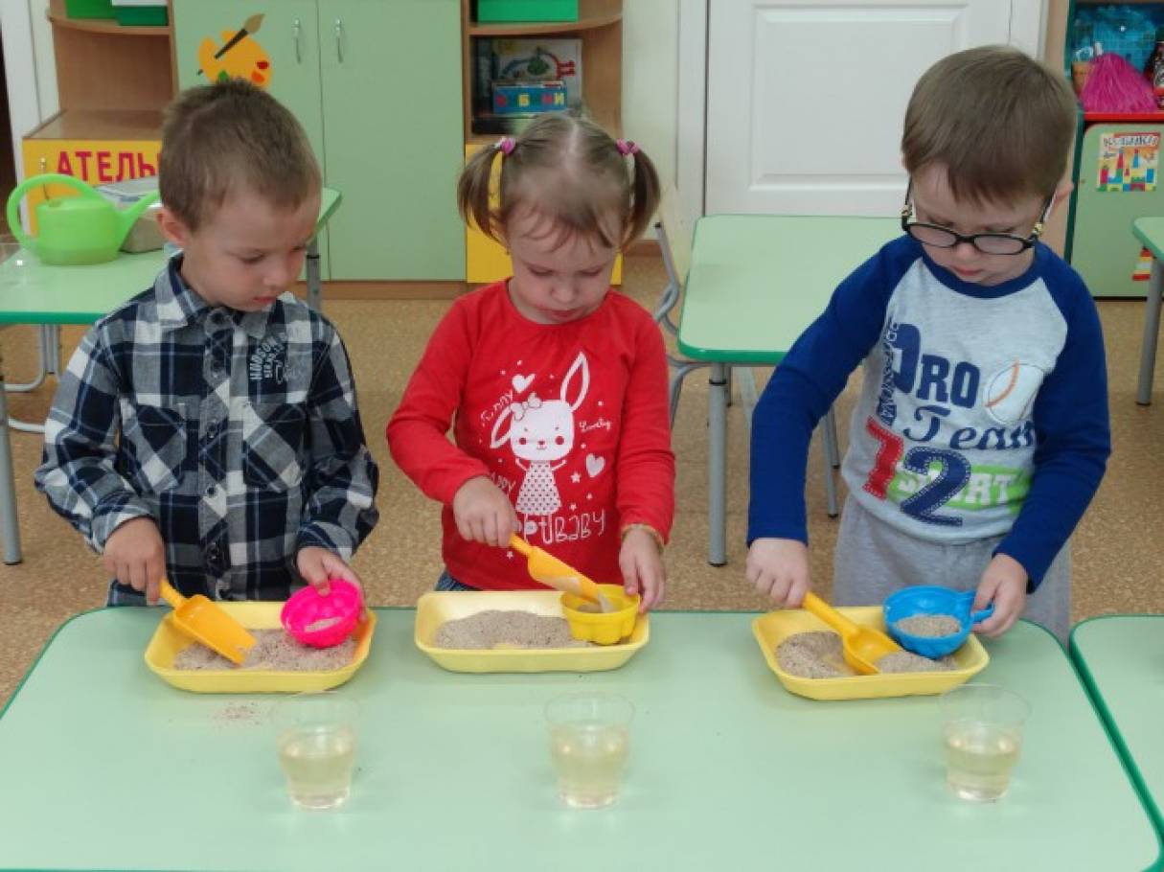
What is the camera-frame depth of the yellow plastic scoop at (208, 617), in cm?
130.6
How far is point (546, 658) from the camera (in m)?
1.273
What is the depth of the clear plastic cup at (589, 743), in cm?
110.7
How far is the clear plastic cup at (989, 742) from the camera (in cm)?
112.8
